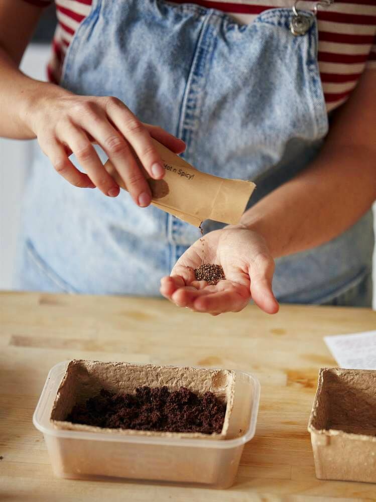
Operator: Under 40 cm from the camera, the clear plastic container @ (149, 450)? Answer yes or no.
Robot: no
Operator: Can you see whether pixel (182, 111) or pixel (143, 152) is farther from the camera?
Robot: pixel (182, 111)
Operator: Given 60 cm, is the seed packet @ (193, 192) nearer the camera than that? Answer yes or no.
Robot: no
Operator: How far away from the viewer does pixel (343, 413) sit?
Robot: 90.9 cm
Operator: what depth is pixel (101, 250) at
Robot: 115.8 cm
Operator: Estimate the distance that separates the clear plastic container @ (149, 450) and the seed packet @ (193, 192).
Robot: 24.7 cm
